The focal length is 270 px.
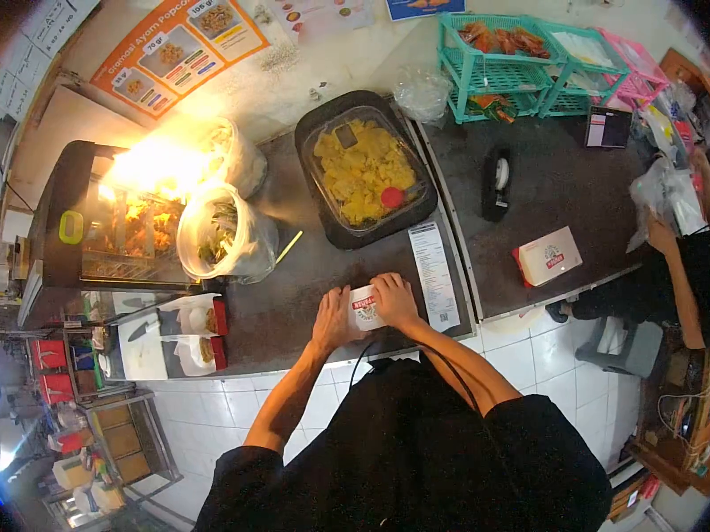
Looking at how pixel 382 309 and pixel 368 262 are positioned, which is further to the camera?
pixel 368 262

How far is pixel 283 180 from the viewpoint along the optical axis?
2.703ft

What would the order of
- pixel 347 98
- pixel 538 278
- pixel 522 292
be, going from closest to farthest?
1. pixel 538 278
2. pixel 522 292
3. pixel 347 98

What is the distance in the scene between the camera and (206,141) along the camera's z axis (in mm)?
661

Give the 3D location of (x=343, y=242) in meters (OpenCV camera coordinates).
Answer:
(-0.032, -0.066, 0.763)

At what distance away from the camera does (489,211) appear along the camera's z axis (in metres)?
0.684

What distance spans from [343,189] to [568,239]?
64.4cm

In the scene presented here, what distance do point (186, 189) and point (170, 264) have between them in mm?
273

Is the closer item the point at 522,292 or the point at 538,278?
the point at 538,278

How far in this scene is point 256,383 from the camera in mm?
1657

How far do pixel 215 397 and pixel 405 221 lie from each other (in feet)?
6.385

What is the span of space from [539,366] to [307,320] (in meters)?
1.356

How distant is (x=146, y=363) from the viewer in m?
0.928

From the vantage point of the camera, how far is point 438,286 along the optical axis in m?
0.680

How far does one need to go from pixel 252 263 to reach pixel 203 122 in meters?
0.466

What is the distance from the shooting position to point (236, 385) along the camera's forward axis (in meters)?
1.695

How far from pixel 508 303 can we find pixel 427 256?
25.9 cm

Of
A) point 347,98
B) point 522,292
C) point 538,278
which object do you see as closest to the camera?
point 538,278

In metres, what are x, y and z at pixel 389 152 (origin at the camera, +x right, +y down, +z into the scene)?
(0.095, -0.319, 0.712)

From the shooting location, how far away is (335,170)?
29.78 inches

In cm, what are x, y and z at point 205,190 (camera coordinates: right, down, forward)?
(-43.9, -22.5, 69.2)

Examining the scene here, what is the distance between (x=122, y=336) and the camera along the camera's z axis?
1013mm

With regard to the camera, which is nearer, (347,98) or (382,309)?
(382,309)
